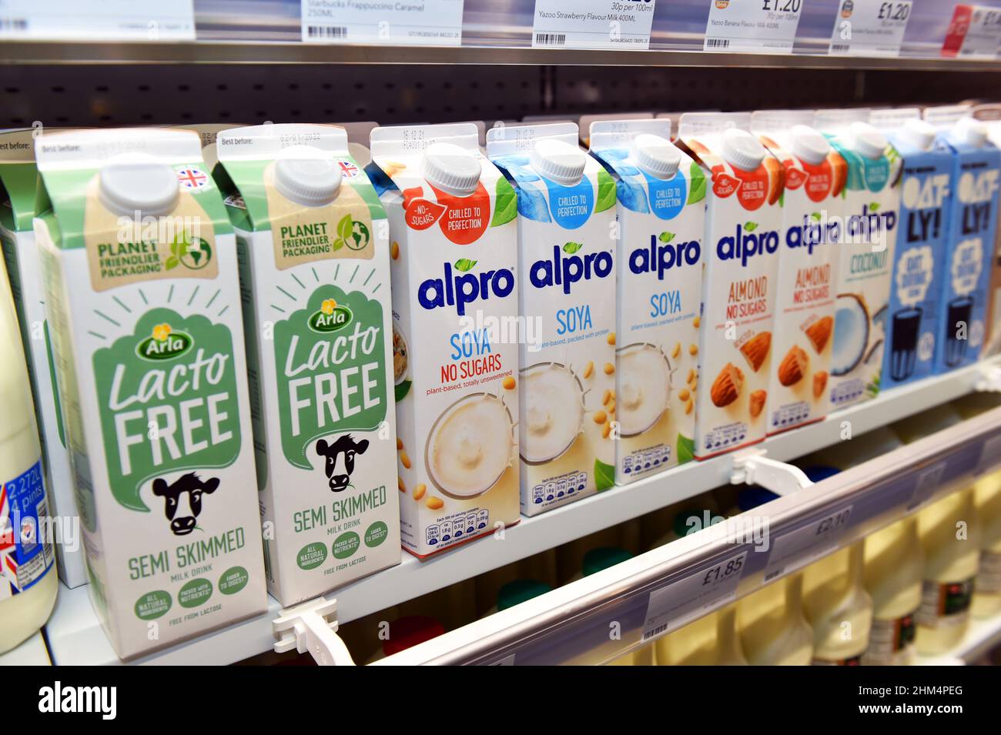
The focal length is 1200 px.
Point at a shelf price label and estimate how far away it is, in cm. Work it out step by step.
Location: (691, 596)
Endpoints: (643, 628), (746, 560)
Size in the image = √((746 - 643)² + (628 - 560)²) = 123 px
Physical size ≈ 6.4 cm
Distance from the camera = focal length · physical size / size in the image = 1200 · 6.4 / 123 = 62.4 cm
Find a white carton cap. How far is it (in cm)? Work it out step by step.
Location: (138, 186)
Endpoints: (100, 179), (179, 193)
Size in the image = √((179 - 100)² + (193 - 179)²) = 80 px
Physical size ≈ 3.2 cm
Distance from the camera = focal length · physical size / size in the image = 1200 · 3.2 / 80 = 48.0 cm
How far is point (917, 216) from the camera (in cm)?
77.2
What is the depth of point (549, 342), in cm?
60.8
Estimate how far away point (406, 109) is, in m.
0.794
